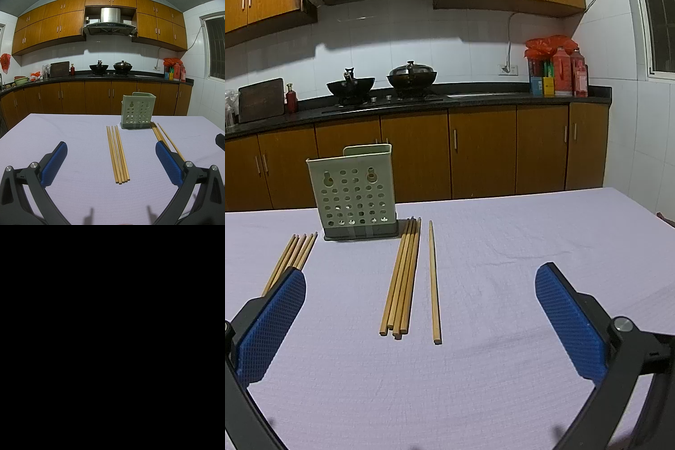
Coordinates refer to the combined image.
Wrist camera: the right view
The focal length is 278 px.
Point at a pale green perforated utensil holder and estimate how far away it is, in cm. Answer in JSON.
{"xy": [354, 193], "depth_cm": 44.2}
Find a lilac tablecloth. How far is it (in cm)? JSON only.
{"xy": [511, 256], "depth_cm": 39.3}
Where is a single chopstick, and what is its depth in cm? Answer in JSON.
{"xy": [434, 282], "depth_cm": 35.2}
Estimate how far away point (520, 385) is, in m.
0.194
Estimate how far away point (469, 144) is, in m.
1.646
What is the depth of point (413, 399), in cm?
19.3
